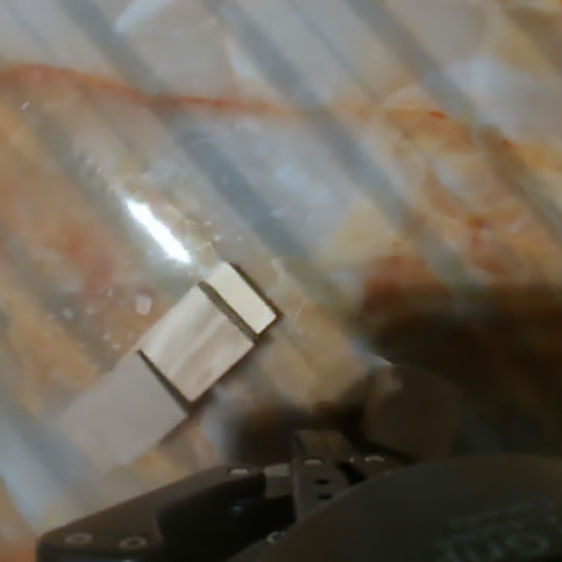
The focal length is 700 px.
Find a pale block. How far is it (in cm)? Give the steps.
Location: (122, 416)
Edges: (96, 388), (149, 447)
Size in the image = √((149 − 96)² + (447 − 388)²) = 79 px
Actual size ≈ 2.7 cm
Depth = focal length × actual size ÷ size in the image = 700 × 2.7 ÷ 79 = 23.9 cm
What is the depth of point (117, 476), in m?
0.303
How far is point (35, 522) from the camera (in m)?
0.306
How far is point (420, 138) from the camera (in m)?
0.290
